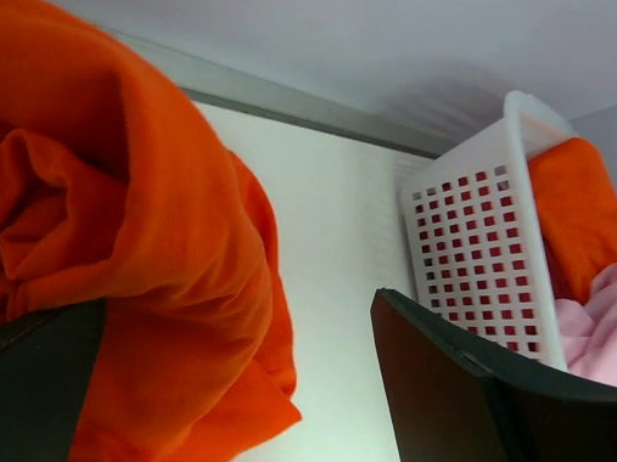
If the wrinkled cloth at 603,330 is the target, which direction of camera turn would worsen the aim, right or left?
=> left
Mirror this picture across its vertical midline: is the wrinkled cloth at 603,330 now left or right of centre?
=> left
